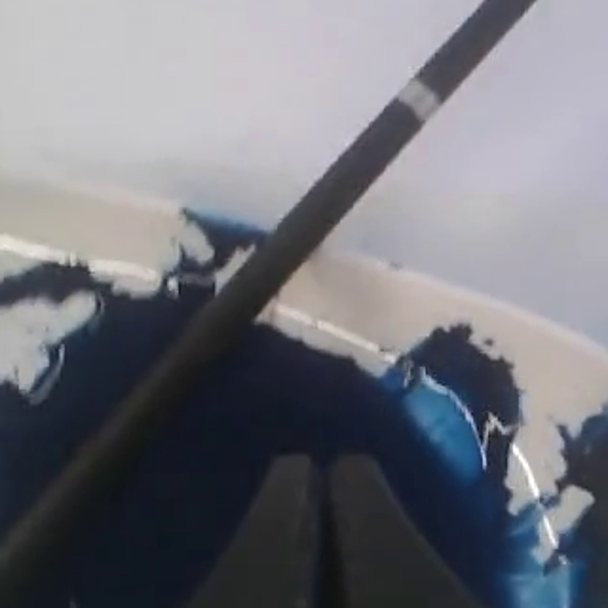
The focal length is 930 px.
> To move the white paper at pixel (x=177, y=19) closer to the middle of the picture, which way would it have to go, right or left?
Right.
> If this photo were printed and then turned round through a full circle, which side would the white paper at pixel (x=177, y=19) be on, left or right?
Left.
